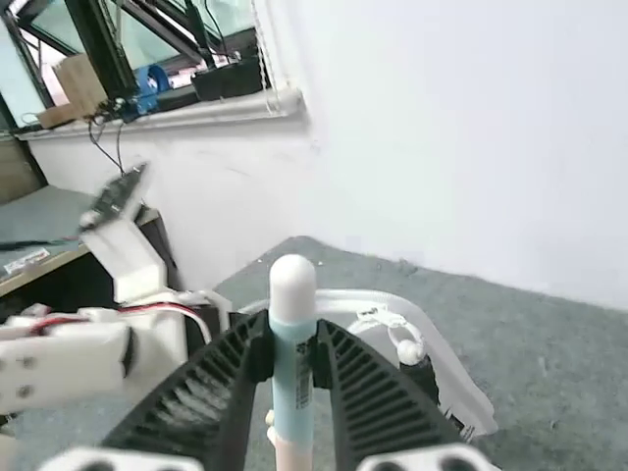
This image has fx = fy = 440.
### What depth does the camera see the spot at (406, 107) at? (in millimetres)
The distance between the lens and the spot at (406, 107) is 541 millimeters.

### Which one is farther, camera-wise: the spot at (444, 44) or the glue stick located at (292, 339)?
Comparing how far the spot at (444, 44) and the glue stick located at (292, 339) are from the camera, the farther is the spot at (444, 44).

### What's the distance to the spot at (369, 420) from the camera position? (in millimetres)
The spot at (369, 420) has a depth from the camera of 87 millimeters.

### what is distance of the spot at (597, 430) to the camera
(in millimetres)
Measured from the camera, the spot at (597, 430) is 346 millimeters away.

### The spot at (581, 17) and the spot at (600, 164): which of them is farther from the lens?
Comparing the spot at (600, 164) and the spot at (581, 17), the more distant object is the spot at (600, 164).

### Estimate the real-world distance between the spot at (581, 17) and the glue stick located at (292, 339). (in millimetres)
Going straight from the spot at (581, 17) to the glue stick located at (292, 339) covers 407 millimeters.

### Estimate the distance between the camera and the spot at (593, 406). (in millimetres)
Relative to the camera, the spot at (593, 406) sits at a depth of 363 millimeters.

